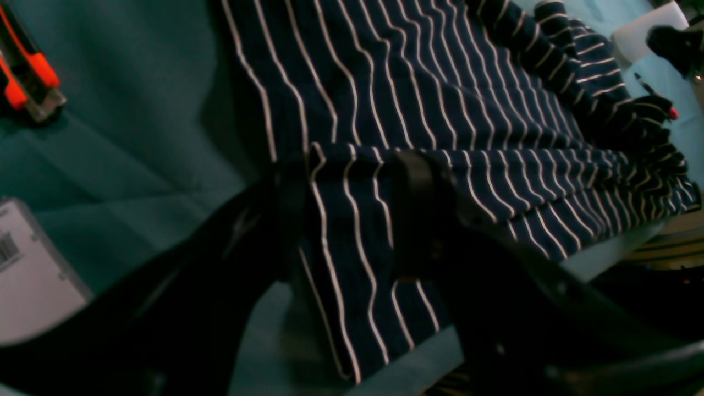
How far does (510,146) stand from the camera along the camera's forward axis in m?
0.335

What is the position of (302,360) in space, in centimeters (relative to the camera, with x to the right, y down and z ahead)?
(-3.6, 10.3, 19.2)

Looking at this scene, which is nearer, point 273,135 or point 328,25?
point 273,135

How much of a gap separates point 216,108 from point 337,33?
0.435 feet

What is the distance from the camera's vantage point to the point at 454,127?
0.979 feet

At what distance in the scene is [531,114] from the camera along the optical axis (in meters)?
0.376

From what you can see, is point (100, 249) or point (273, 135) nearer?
point (100, 249)

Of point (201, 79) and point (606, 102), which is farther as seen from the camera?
point (606, 102)

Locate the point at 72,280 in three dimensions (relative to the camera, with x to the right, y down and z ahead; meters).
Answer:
(-0.141, 0.039, 0.146)

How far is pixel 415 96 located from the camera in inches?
11.29

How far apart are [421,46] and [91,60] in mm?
279

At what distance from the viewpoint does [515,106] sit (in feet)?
1.196

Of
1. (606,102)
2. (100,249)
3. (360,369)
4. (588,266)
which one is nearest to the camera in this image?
(100,249)

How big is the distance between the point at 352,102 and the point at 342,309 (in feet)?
0.544

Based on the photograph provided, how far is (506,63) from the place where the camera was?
38.6cm

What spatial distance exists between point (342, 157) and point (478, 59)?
0.817ft

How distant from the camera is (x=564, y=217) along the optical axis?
33.6 cm

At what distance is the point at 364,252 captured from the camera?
223mm

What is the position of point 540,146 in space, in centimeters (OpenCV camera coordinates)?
(21.8, -6.5, 35.7)

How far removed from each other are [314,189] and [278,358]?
0.113 meters

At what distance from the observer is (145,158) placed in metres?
0.182

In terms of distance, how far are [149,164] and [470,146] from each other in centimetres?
27.4

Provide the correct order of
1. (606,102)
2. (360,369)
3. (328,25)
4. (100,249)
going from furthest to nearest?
(606,102)
(328,25)
(360,369)
(100,249)
